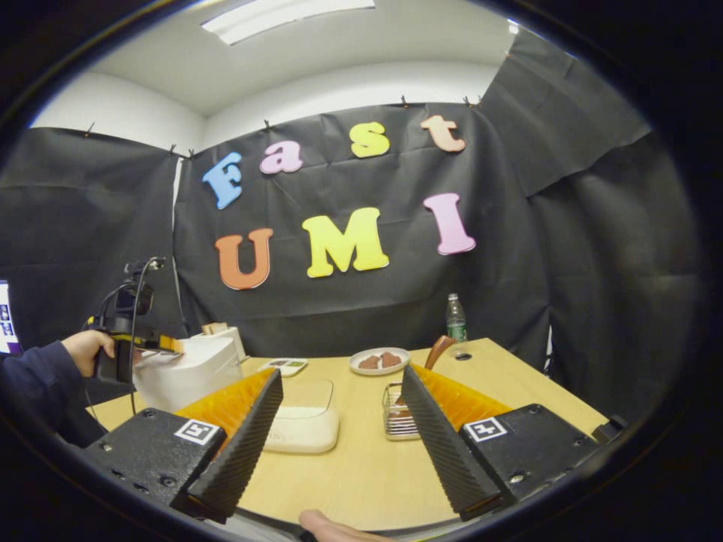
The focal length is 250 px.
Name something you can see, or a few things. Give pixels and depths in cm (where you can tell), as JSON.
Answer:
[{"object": "wire chopstick holder", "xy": [398, 414]}, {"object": "rice cooker", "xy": [186, 376], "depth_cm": 31.9}, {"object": "small dish", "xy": [282, 366]}, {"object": "wooden spoon", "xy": [438, 350], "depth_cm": 39.4}, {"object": "lidded rice box", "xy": [304, 421], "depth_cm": 29.3}]

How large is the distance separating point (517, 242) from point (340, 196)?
86.6 cm

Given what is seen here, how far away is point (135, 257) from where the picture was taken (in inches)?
29.42

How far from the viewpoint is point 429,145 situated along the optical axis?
104.6 cm

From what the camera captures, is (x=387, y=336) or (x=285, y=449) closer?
(x=285, y=449)

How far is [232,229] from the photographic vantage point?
42.18 inches

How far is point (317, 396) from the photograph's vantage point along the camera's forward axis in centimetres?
54.3

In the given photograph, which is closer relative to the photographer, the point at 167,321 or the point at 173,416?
the point at 173,416

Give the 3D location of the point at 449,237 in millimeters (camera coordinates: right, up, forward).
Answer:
(385, 164, 991)

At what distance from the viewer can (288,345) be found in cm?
100.4

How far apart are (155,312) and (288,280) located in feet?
2.20

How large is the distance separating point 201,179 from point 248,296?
33.75 inches

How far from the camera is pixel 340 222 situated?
107.8 cm

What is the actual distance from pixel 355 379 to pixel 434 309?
0.49 m

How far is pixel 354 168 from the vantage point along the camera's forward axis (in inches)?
42.64

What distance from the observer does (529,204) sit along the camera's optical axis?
0.93 metres

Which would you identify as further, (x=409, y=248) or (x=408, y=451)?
(x=409, y=248)

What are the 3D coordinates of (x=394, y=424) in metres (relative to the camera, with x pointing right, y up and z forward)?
(0.063, -0.295, 0.330)
